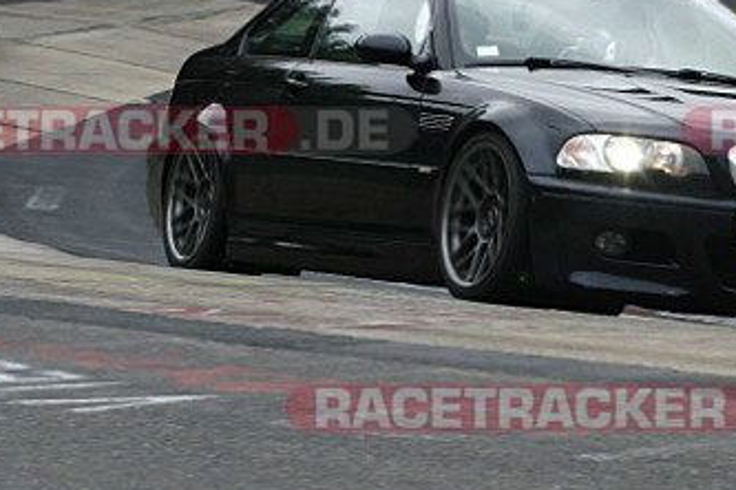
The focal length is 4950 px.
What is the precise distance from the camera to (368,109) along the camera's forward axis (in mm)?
19871

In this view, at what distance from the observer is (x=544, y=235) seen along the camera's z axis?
17490 millimetres

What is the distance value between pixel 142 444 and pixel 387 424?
2.83ft

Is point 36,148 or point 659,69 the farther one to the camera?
point 36,148

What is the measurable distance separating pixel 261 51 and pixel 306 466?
406 inches

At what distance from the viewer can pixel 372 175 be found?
19.6 meters

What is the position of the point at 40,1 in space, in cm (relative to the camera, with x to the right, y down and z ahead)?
(-321, -240, 4884)

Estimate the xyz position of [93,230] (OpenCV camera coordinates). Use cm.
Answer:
(-154, -8, 2785)

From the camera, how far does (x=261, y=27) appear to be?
22247mm

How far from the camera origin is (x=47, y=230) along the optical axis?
27612 mm

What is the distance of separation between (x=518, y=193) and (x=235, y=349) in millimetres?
2807

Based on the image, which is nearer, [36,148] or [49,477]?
[49,477]

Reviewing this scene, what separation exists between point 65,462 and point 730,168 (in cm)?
618

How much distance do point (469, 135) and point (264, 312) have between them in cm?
193

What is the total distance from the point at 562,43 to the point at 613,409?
22.4ft

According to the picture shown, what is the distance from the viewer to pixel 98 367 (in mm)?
14259

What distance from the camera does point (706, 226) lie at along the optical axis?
1740 cm

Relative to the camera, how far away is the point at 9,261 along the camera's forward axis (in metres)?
21.5

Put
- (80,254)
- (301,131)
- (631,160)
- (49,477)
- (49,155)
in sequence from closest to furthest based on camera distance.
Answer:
(49,477), (631,160), (301,131), (80,254), (49,155)

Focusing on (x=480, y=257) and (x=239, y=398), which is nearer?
(x=239, y=398)

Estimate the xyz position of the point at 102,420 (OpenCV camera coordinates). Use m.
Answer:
(-0.68, 0.45, 12.72)

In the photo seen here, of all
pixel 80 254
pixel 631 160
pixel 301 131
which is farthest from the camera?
pixel 80 254

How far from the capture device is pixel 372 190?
19.6m
